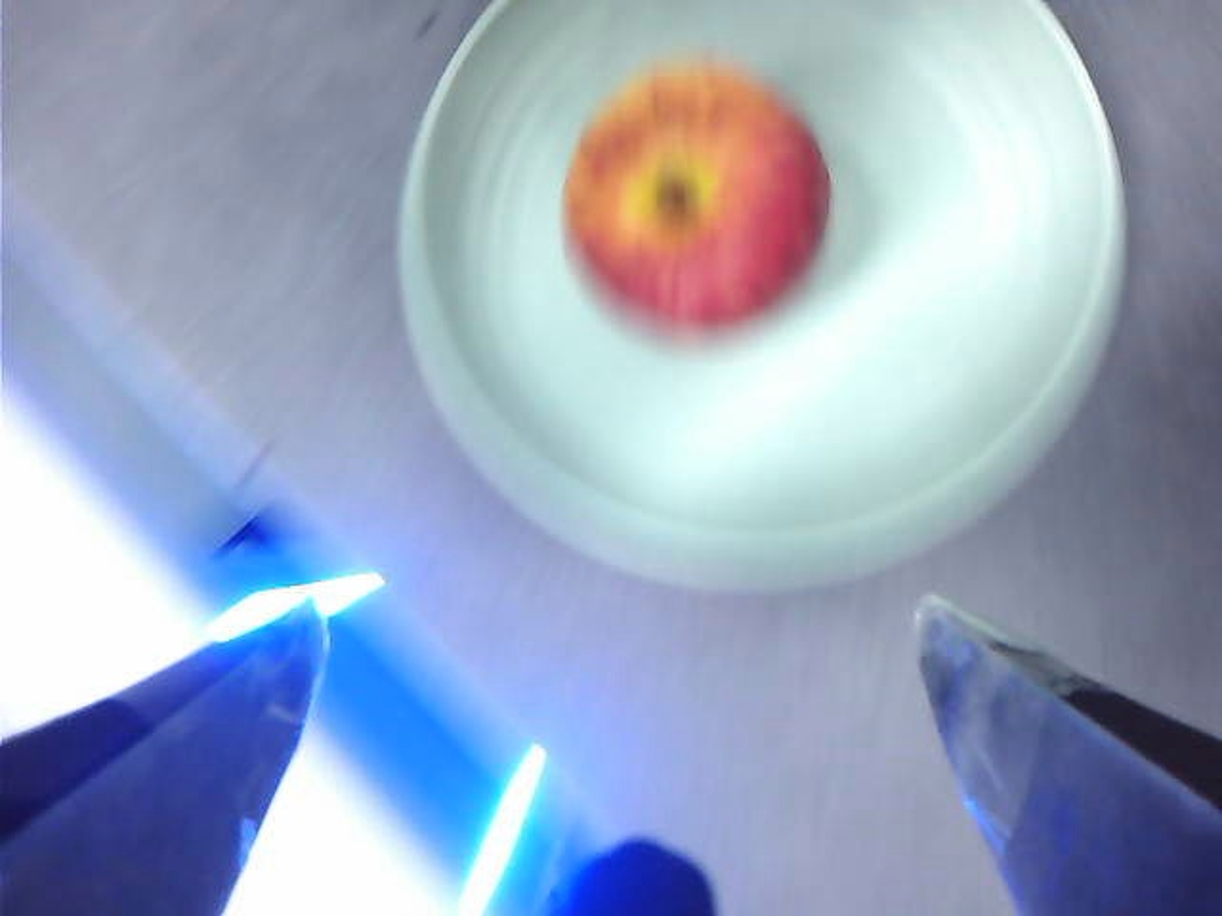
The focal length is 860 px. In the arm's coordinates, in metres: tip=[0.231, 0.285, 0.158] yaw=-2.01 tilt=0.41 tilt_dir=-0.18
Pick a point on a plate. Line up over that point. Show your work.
Plate: at (804, 447)
Where the gripper would land: (671, 547)
Offset right in the picture ≈ 0.042 m
Offset up in the picture ≈ 0.033 m
Picture right, in the arm's axes = (cos(yaw), sin(yaw)) = (cos(-2.01), sin(-2.01)) = (-0.425, -0.905)
Picture up, in the arm's axes = (-sin(yaw), cos(yaw)) = (0.905, -0.425)
Move = offset right · picture right + offset up · picture up = 0.042 · (-0.425, -0.905) + 0.033 · (0.905, -0.425) = (0.012, -0.052) m
Goal = tip + move = (0.231, 0.285) + (0.012, -0.052) = (0.243, 0.233) m
Distance to move = √(0.012² + (-0.052)²) = 0.053 m
Lined up before moving (within 0.02 m)? 0.053 ≥ 0.02, so no
